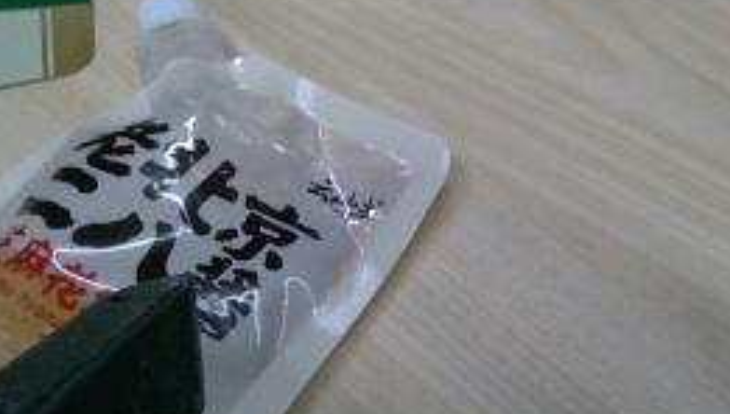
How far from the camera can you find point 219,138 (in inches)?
5.78

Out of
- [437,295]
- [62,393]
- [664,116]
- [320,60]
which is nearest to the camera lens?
[62,393]

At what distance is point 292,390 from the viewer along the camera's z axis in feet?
0.396

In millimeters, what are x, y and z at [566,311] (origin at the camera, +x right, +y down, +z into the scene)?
(45, 23, 130)

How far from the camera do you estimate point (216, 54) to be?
16.9cm

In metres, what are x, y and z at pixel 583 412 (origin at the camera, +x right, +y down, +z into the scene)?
(0.045, 0.042, 0.118)

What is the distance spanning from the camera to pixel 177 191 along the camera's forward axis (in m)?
0.137

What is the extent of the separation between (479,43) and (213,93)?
0.075 metres

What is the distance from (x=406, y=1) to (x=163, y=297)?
139 millimetres

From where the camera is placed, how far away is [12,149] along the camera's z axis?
0.169 meters

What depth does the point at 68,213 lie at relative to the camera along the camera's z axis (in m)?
0.132

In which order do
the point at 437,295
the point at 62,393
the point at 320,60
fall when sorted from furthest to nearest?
the point at 320,60, the point at 437,295, the point at 62,393

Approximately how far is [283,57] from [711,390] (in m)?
0.139

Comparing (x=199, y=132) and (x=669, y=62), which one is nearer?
(x=199, y=132)

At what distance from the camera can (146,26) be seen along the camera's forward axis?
6.63 inches

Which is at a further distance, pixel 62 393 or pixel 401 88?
pixel 401 88

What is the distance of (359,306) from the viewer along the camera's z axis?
5.17 inches

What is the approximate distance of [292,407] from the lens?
12.5 cm

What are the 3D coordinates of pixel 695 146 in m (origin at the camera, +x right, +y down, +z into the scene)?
(0.086, -0.016, 0.151)

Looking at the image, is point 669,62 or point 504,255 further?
point 669,62

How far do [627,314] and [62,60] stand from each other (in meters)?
0.166
